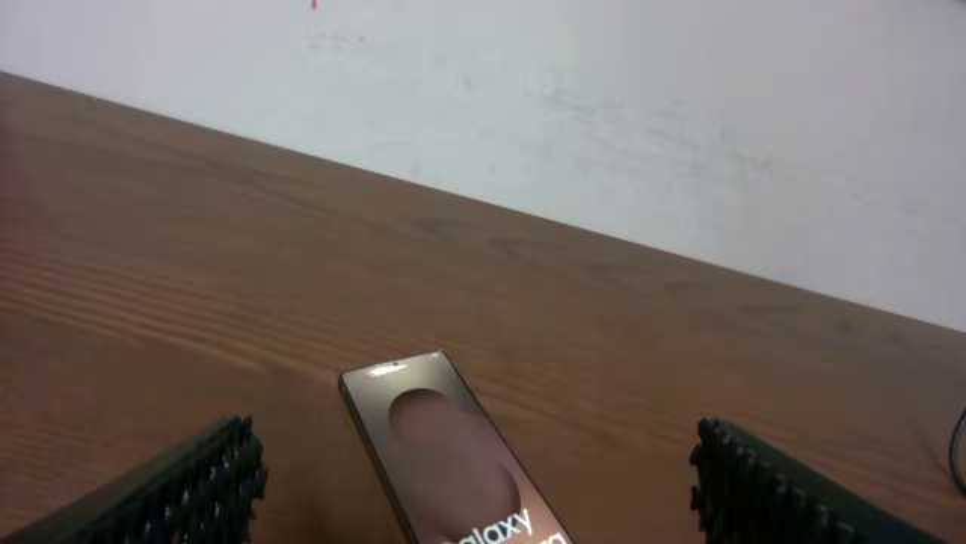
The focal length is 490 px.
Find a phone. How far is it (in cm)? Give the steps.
Location: (458, 484)
Edge pixels: (392, 502), (497, 431)
Size in the image = sqrt((497 - 392)^2 + (502 - 431)^2) = 127 px
Physical size: about 7.5 cm
Distance from the camera = focal length * physical size / size in the image = 490 * 7.5 / 127 = 28.9 cm
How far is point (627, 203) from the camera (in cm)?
61.9
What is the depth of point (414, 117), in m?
0.562
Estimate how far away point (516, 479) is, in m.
0.278
